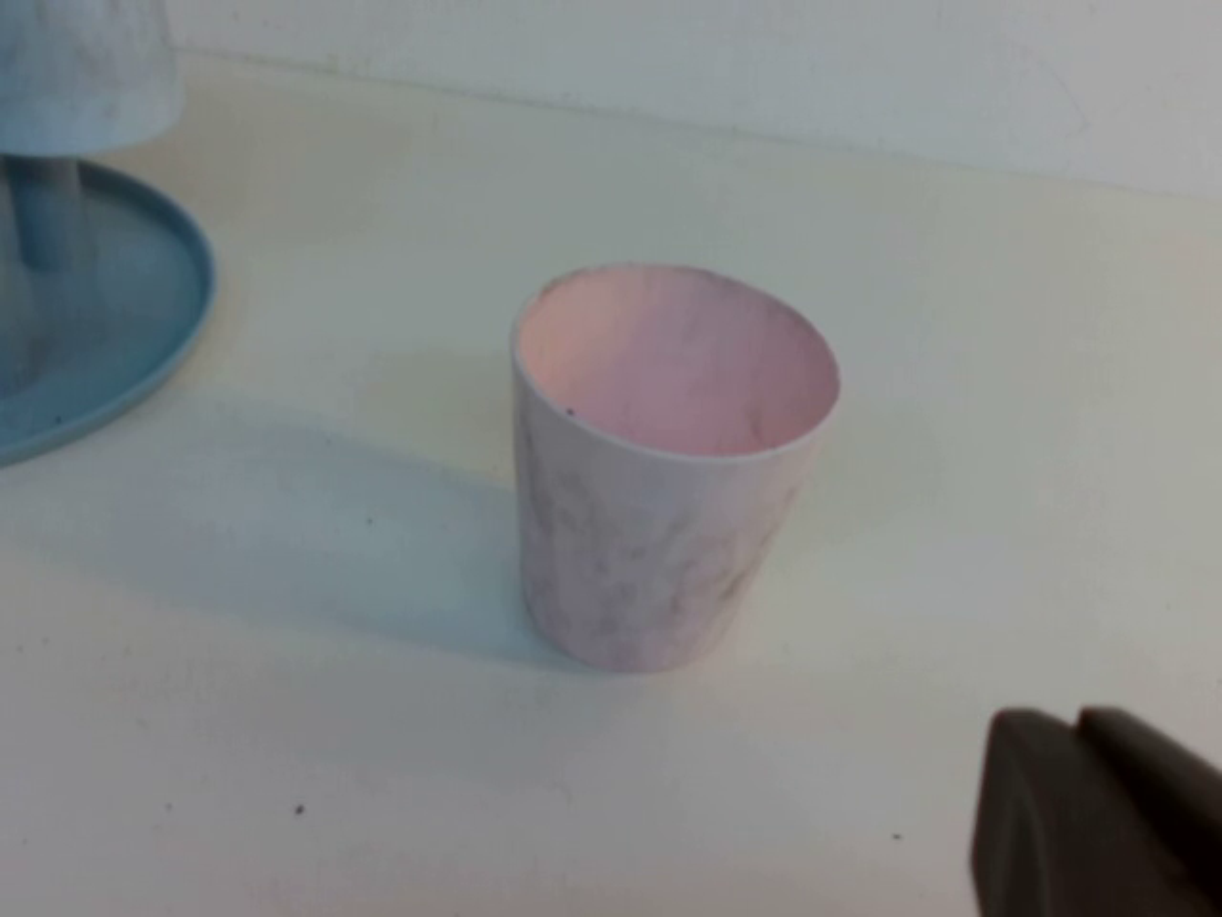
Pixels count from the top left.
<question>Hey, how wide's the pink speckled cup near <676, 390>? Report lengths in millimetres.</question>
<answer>~68 mm</answer>
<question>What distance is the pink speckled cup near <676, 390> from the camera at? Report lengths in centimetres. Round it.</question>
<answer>~32 cm</answer>
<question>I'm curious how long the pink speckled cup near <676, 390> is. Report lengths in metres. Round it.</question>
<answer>~0.11 m</answer>
